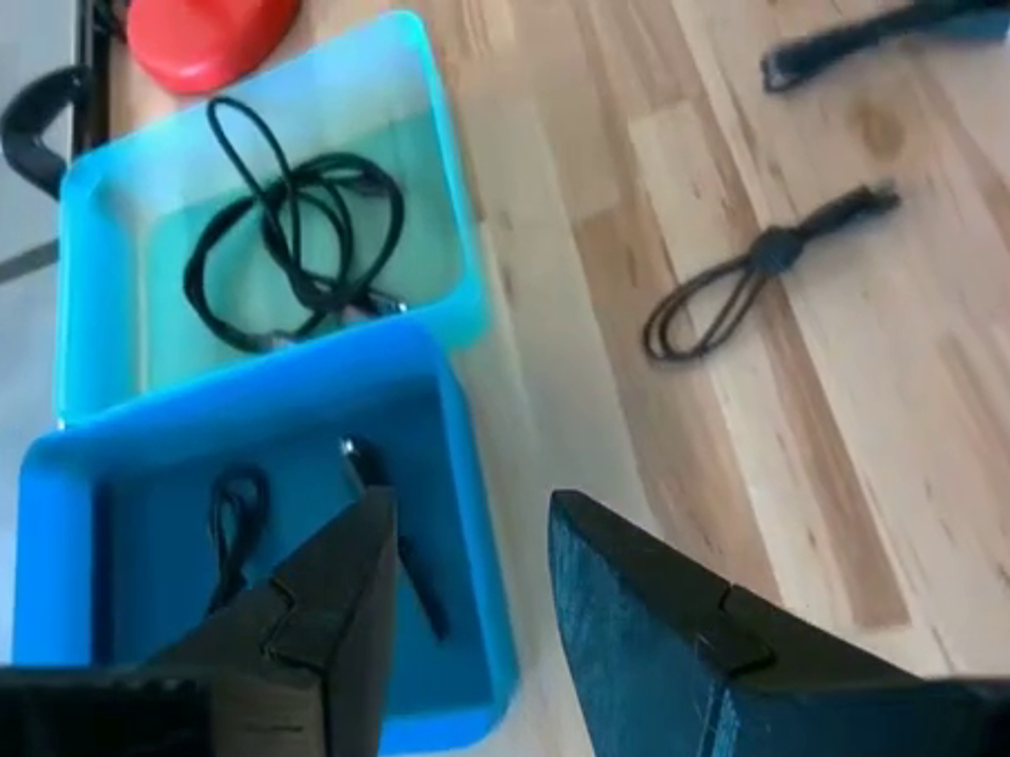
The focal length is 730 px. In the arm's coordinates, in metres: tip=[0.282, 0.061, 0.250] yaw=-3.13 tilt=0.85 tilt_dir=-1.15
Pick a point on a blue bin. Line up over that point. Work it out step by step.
Blue bin: pixel (365, 382)
Where the gripper would land: (675, 656)
Gap right in the image ≈ -0.135 m
Gap up in the image ≈ 0.140 m
Image right, in the arm's axes = (cos(yaw), sin(yaw)) = (cos(-3.13), sin(-3.13)) = (-1.000, -0.012)
Image up, in the arm's axes = (-sin(yaw), cos(yaw)) = (0.012, -1.000)
Move = gap right × image right + gap up × image up = -0.135 × (-1.000, -0.012) + 0.140 × (0.012, -1.000) = (0.137, -0.138) m
Goal = tip + move = (0.282, 0.061) + (0.137, -0.138) = (0.419, -0.077) m
Distance to move = √(0.137² + (-0.138)²) = 0.194 m
Already lined up (within 0.02 m)? 0.194 ≥ 0.02, so no
